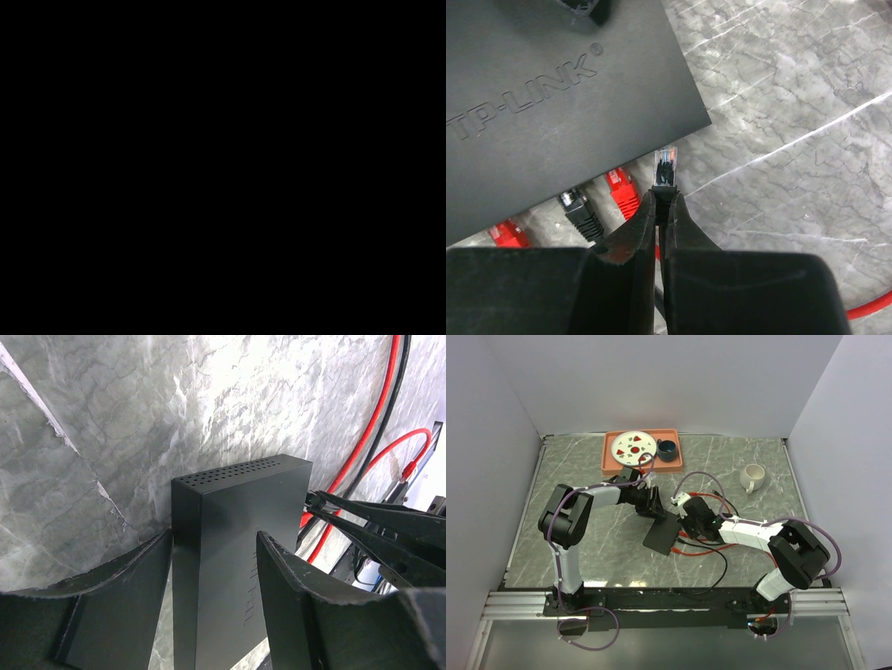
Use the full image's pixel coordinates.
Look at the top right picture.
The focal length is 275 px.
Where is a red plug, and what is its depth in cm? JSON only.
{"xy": [620, 193], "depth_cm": 15.0}
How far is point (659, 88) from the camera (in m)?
0.126
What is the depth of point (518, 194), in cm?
13.5
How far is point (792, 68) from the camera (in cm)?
15.5
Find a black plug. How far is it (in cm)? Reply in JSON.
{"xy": [577, 209], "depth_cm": 15.1}
